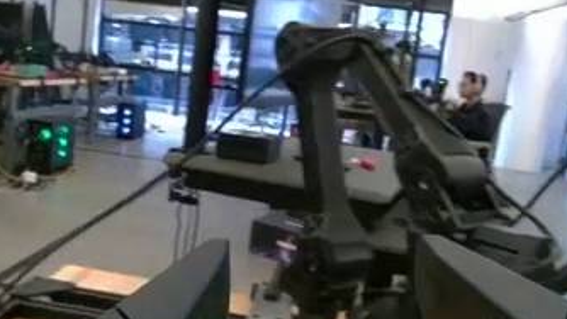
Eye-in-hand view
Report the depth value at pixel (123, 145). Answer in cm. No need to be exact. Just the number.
550
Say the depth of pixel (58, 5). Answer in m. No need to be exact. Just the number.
5.31
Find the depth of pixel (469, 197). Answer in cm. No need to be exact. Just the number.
51
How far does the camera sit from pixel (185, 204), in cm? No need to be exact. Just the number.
118
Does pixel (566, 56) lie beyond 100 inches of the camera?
Yes.
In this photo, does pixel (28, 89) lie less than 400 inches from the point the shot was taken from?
Yes.
